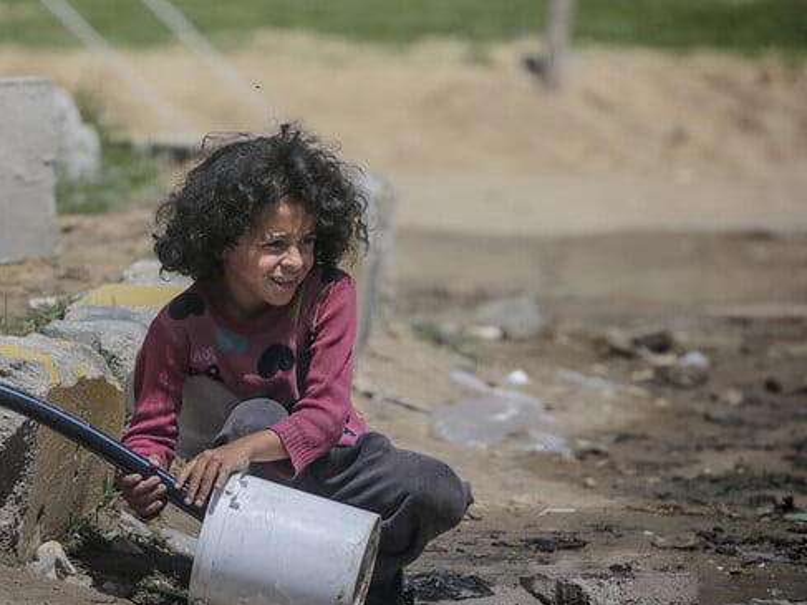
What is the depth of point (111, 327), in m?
9.922
